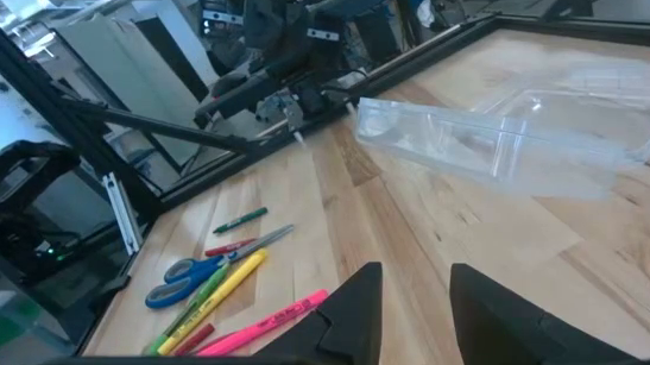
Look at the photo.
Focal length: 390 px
Tell me the name of whichever is closer to the gripper's fingertips, the pink marker at (238, 339) or the yellow highlighter at (258, 256).

pink marker

Would the fingertips overshoot the level of the green pen at (219, 275) were the gripper moved 100 mm forward along its axis? Write 1 for yes and 0 for no.

0

With the green pen at (219, 275) as the reference, is the pink marker at (238, 339) down or up on screen?

down

The green pen at (219, 275) stays still: does the gripper need to go right to line up with it? Write 1 for yes and 0 for no.

0

